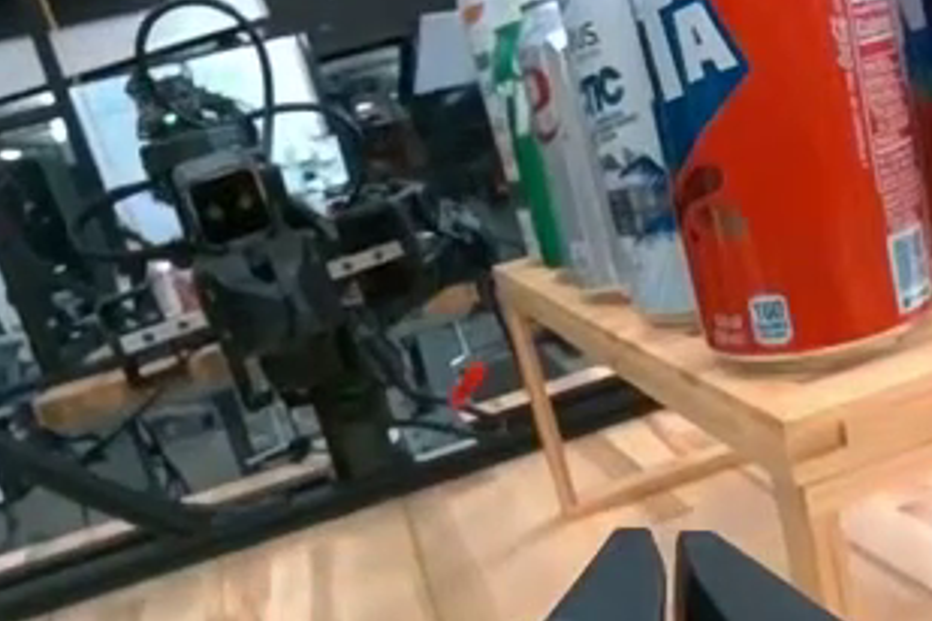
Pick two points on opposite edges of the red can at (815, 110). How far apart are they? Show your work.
Physical size ≈ 6.3 cm
Endpoints: (662, 137), (903, 96)
Apparent size = √((903 − 662)² + (137 − 96)²) = 244 px
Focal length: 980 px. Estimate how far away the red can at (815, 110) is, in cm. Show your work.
Distance from the camera = focal length × physical size ÷ apparent size = 980 × 6.3 ÷ 244 = 25.3 cm
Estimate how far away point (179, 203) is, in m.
0.523
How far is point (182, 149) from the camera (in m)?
0.543
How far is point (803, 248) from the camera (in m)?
0.250
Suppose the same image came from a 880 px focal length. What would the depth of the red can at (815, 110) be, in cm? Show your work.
Distance from the camera = focal length × physical size ÷ apparent size = 880 × 6.3 ÷ 244 = 22.7 cm
